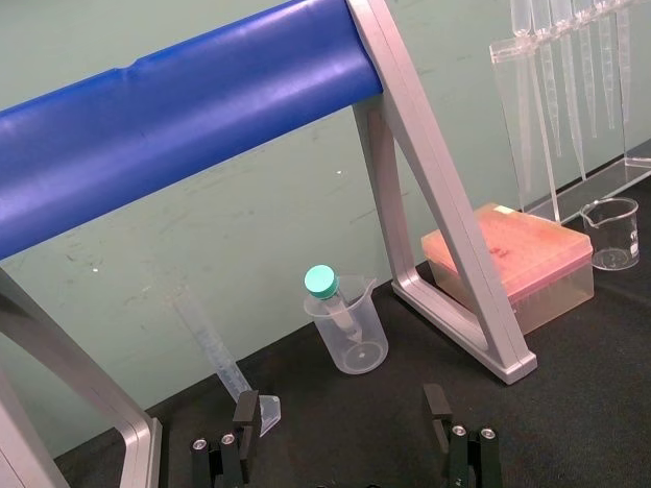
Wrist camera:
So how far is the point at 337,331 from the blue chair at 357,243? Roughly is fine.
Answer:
This image doesn't seem to have a blue chair in it.
